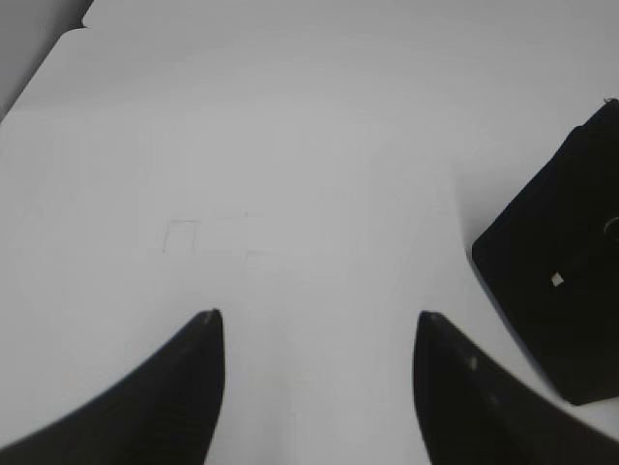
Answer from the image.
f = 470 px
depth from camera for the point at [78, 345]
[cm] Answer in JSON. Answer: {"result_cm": 29.6}
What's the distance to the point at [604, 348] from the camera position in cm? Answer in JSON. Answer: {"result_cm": 25.6}
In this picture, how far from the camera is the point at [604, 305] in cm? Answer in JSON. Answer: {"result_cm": 25.0}
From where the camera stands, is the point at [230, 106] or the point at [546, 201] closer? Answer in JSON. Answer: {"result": "point at [546, 201]"}
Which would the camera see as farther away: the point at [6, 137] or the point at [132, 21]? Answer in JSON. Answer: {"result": "point at [132, 21]"}
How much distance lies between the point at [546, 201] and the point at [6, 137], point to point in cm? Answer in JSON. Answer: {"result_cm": 43.2}
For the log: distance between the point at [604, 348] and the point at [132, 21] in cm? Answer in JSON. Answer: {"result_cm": 56.6}
